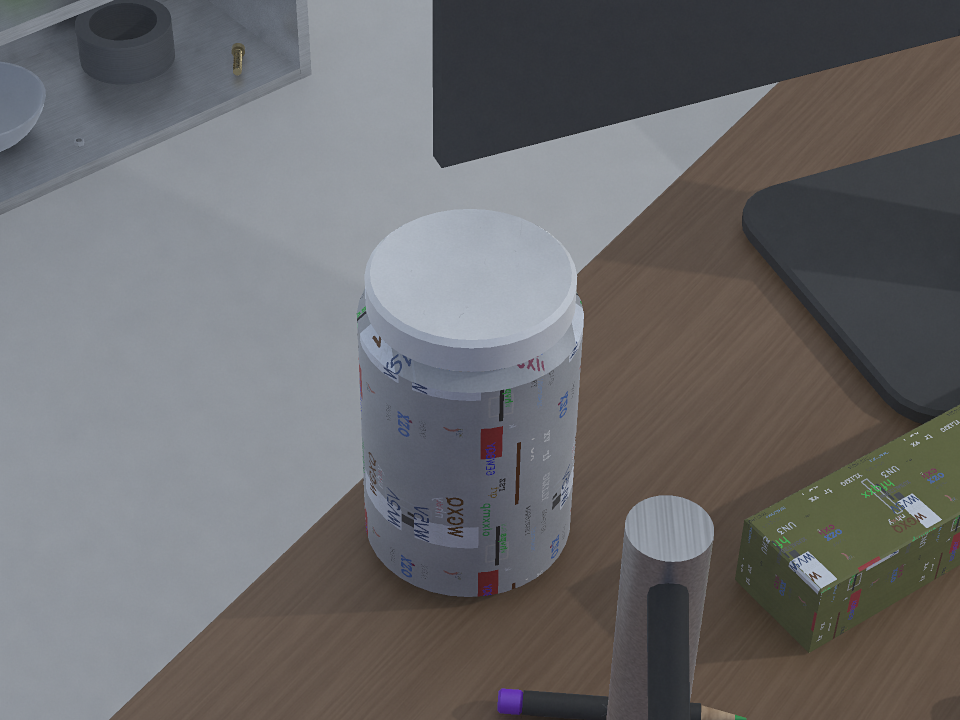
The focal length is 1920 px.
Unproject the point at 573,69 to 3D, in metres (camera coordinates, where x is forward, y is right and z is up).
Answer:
(0.709, 0.034, 0.107)

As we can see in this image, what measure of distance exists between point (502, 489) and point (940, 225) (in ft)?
1.02

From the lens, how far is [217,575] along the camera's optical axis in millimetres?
1646

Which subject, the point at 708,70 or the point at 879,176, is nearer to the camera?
the point at 708,70

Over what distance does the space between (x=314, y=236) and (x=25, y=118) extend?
0.36 metres

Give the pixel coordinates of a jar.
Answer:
(469, 400)

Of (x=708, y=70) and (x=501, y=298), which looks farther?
(x=708, y=70)

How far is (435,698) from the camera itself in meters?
0.71

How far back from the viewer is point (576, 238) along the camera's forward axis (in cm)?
198.4

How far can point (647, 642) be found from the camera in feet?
1.55

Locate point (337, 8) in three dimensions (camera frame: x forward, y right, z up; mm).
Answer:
(2295, -170, 419)

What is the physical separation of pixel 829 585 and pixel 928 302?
204mm

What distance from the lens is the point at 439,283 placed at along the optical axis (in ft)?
2.23

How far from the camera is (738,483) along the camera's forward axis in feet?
2.61

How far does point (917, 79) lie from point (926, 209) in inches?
4.88

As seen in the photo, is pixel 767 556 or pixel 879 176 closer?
pixel 767 556

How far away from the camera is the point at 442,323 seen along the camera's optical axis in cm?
66.3

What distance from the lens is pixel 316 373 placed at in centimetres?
183.1
